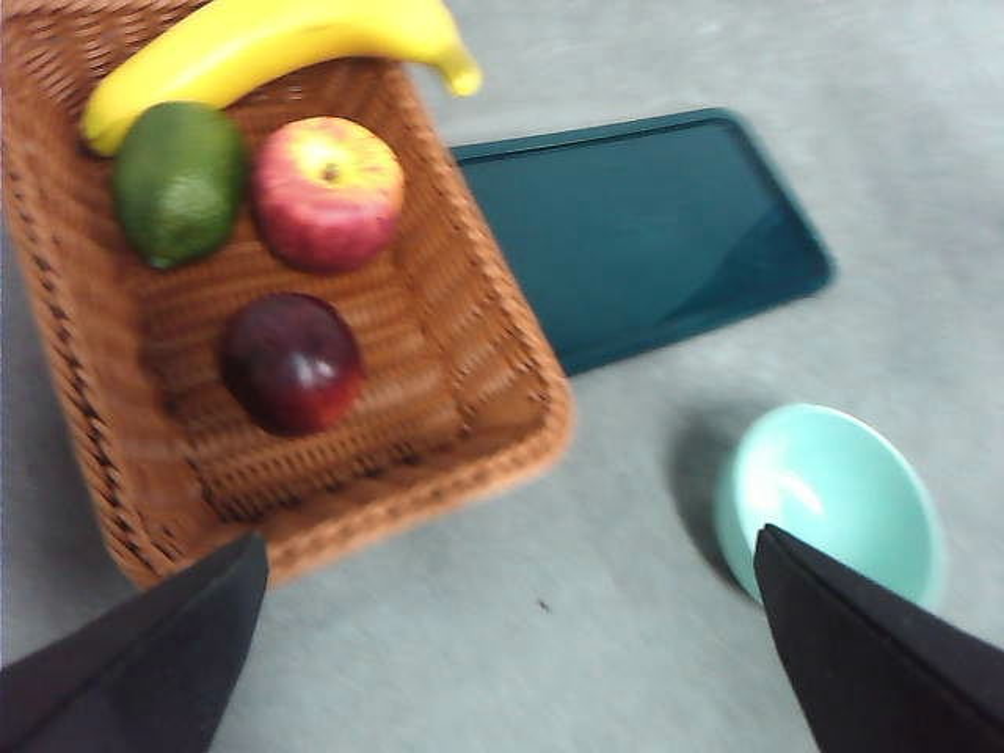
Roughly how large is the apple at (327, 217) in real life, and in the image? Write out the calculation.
Actual size ≈ 7.1 cm
Edge pixels: (327, 118), (327, 272)
Size in pixels = 272 - 118 = 154 px
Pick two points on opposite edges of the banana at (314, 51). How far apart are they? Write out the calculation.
Actual size ≈ 17.7 cm
Edge pixels: (96, 88), (455, 28)
Size in pixels = √((455 - 96)² + (88 - 28)²) = 364 px
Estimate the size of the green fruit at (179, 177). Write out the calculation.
Actual size ≈ 7.5 cm
Edge pixels: (179, 102), (179, 264)
Size in pixels = 264 - 102 = 162 px
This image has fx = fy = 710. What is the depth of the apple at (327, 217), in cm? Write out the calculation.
Distance from the camera = focal length × actual size / size in pixels = 710 × 7.1 / 154 = 32.7 cm
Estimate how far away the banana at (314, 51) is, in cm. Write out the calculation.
Distance from the camera = focal length × actual size / size in pixels = 710 × 17.7 / 364 = 34.5 cm
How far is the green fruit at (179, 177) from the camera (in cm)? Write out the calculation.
Distance from the camera = focal length × actual size / size in pixels = 710 × 7.5 / 162 = 32.9 cm
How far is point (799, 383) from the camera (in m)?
0.47
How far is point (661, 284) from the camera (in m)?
0.46
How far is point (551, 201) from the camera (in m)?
0.46
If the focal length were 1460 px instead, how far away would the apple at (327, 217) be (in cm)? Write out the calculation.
Distance from the camera = focal length × actual size / size in pixels = 1460 × 7.1 / 154 = 67.3 cm
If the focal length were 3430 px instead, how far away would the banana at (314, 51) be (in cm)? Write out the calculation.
Distance from the camera = focal length × actual size / size in pixels = 3430 × 17.7 / 364 = 166.8 cm
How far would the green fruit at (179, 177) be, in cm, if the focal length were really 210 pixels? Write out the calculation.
Distance from the camera = focal length × actual size / size in pixels = 210 × 7.5 / 162 = 9.7 cm
